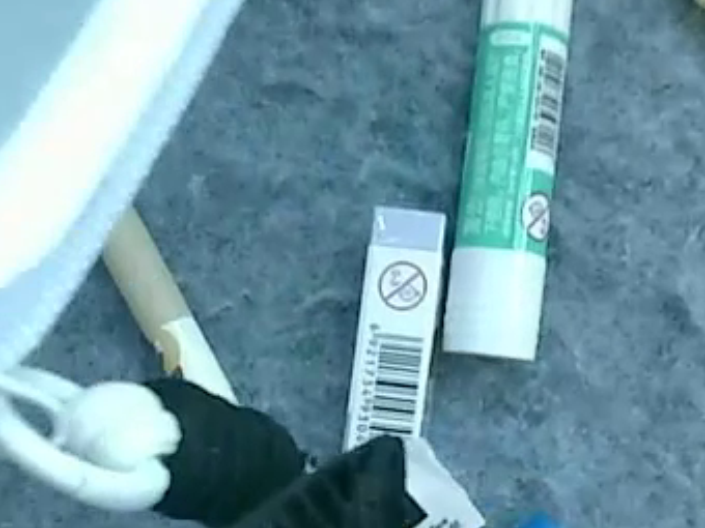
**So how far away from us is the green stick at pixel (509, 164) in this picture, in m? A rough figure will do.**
0.19

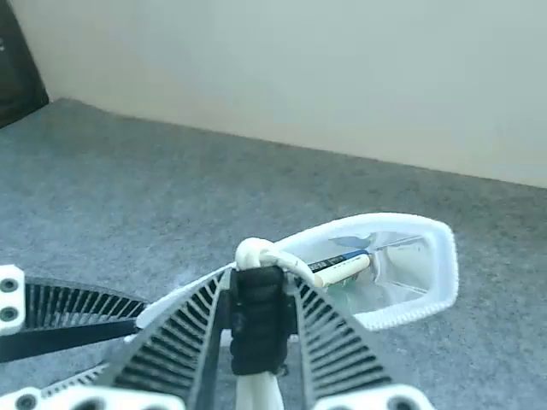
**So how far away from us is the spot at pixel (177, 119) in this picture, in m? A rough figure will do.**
0.59

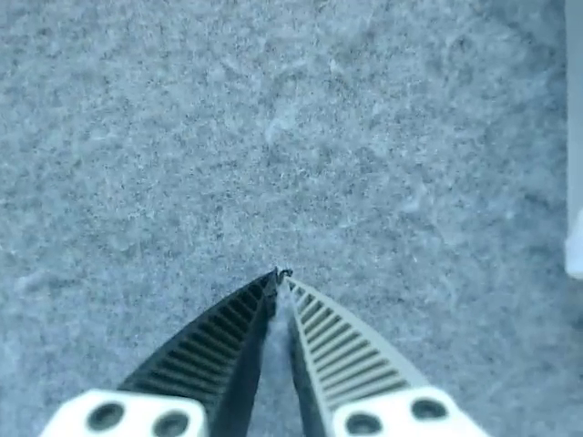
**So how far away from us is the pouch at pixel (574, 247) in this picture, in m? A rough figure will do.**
0.12

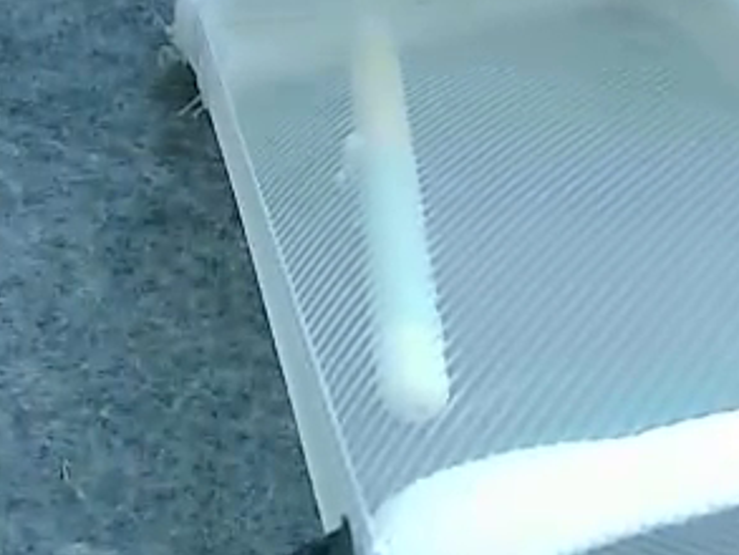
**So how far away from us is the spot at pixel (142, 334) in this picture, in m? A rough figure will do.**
0.28

